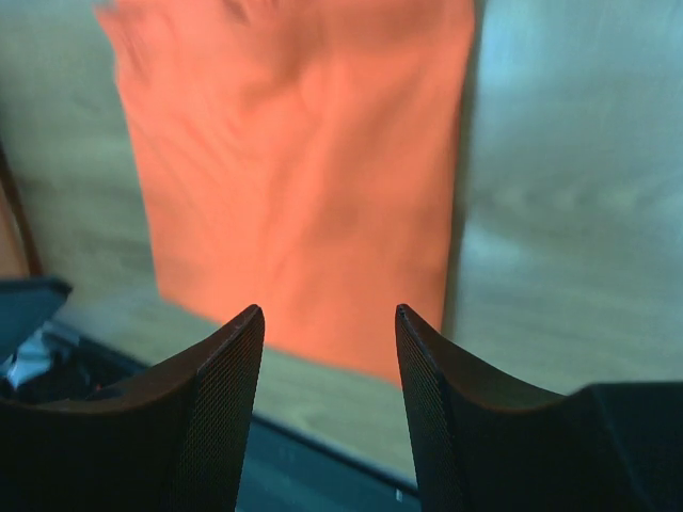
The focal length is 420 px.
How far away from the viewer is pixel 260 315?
0.143m

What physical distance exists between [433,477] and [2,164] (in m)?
0.552

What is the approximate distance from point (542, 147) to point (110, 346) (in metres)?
0.463

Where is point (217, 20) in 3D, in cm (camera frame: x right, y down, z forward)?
(-6.8, -12.7, 22.2)

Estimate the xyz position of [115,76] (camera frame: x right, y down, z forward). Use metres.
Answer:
(-0.149, -0.119, 0.270)

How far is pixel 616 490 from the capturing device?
0.034 m

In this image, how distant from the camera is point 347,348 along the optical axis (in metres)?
0.242

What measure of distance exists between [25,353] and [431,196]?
547 millimetres

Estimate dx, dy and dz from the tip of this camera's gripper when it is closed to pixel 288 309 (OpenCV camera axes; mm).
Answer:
(-28, 12, 107)

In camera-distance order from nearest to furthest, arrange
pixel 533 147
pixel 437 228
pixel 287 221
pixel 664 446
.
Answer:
pixel 664 446
pixel 533 147
pixel 437 228
pixel 287 221

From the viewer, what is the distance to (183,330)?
36.0 cm

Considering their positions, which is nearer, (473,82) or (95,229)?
(473,82)

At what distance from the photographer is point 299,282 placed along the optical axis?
244 mm

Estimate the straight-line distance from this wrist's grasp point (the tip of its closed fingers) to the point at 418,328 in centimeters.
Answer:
4.1

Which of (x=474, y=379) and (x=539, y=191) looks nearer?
(x=474, y=379)

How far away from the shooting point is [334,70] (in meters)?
0.199

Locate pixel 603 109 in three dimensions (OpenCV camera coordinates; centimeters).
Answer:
(9.5, -5.4, 15.1)

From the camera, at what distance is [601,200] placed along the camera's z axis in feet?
0.529

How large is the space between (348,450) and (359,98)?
0.760 feet

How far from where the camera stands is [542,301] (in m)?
0.186

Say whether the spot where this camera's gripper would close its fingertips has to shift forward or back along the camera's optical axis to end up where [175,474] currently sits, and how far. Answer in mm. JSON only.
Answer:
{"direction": "back", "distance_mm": 76}

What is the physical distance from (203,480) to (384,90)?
0.552 feet

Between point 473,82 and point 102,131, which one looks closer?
point 473,82

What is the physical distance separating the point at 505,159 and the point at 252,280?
16.6cm

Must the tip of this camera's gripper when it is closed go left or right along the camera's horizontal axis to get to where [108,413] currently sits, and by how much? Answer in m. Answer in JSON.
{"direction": "left", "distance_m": 0.025}

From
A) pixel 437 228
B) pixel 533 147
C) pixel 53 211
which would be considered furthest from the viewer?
pixel 53 211

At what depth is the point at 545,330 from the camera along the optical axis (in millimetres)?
190
